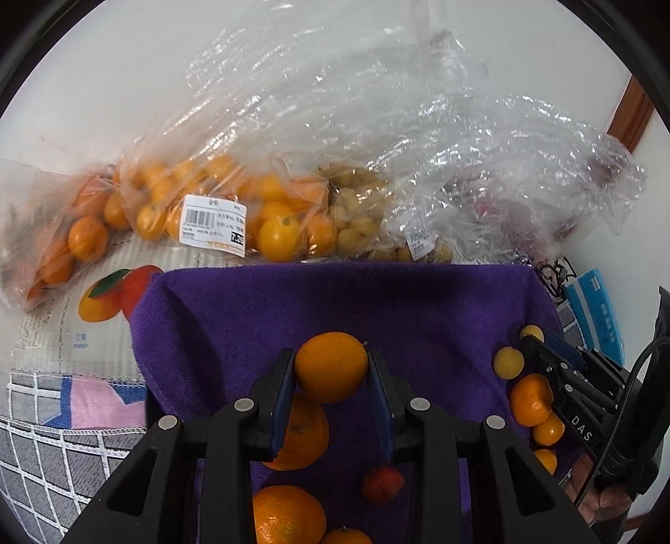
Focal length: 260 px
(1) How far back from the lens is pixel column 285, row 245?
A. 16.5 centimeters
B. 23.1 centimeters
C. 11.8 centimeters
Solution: A. 16.5 centimeters
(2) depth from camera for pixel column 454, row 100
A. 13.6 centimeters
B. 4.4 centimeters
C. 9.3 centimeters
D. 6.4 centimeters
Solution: A. 13.6 centimeters
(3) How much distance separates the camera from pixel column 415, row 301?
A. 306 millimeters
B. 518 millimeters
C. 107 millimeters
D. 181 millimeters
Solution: D. 181 millimeters
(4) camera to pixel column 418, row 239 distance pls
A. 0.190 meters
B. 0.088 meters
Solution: A. 0.190 meters
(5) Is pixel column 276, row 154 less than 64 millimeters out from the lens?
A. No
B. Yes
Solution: A. No
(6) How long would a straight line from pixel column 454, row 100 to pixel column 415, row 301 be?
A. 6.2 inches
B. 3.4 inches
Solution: A. 6.2 inches
